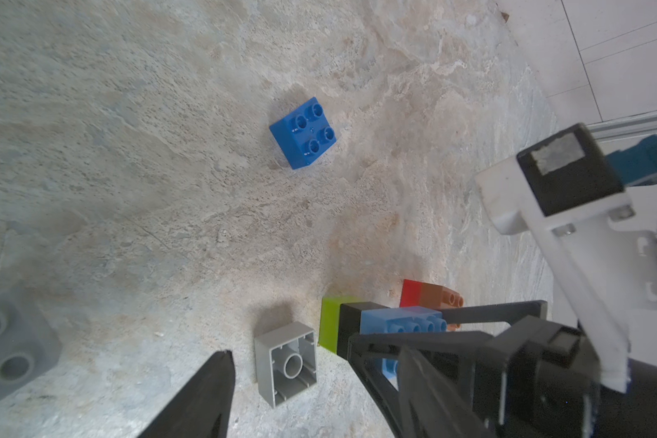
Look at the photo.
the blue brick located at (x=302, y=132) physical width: 35 mm
